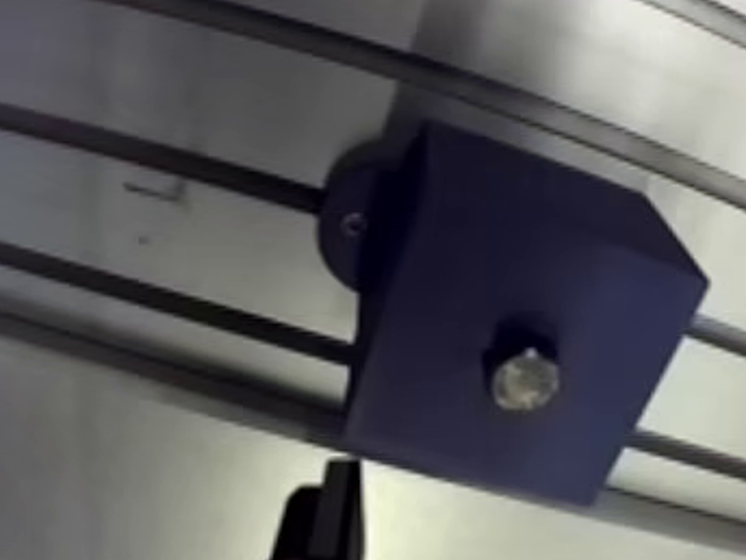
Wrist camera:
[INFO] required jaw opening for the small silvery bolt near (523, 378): 1.7 cm
